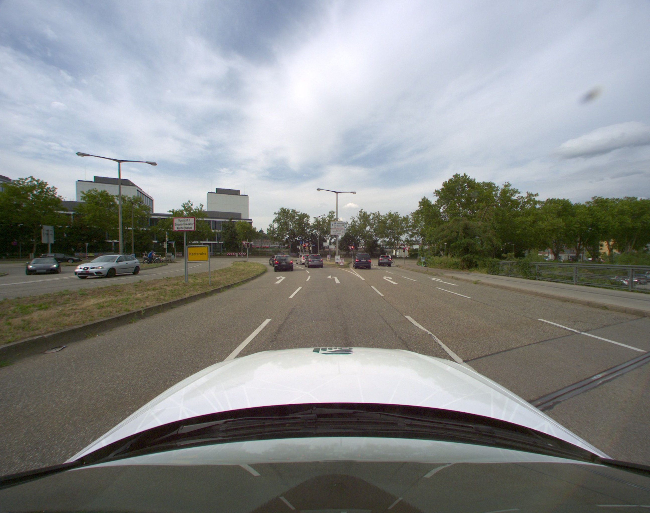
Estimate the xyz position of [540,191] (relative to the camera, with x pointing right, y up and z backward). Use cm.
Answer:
(5624, 1663, -6493)

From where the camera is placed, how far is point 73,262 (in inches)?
1303

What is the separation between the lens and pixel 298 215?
63955mm

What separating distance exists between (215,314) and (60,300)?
3.81m

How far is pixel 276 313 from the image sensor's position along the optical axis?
638 cm

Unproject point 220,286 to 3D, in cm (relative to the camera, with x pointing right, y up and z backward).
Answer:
(-467, -135, -1043)

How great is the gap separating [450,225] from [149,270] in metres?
27.2

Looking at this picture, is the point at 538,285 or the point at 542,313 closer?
the point at 542,313

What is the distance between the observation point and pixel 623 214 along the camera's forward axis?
252ft

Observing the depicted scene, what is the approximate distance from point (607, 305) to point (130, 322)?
515 inches

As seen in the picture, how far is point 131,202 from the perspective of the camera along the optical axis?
4173cm

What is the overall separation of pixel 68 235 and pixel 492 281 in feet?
245

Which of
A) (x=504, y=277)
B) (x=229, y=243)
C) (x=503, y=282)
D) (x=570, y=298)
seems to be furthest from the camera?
(x=229, y=243)

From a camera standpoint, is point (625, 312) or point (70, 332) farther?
point (625, 312)

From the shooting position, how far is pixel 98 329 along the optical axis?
4.84 metres

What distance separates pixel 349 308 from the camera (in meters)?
6.92

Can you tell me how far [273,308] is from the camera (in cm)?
677

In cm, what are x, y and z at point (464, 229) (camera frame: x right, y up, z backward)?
(1260, 238, -2275)

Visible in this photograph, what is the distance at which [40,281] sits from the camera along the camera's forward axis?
1288 centimetres

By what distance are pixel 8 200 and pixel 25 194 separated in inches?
82.7

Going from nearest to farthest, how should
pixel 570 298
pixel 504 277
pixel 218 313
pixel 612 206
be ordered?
pixel 218 313
pixel 570 298
pixel 504 277
pixel 612 206

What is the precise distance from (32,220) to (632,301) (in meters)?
70.8
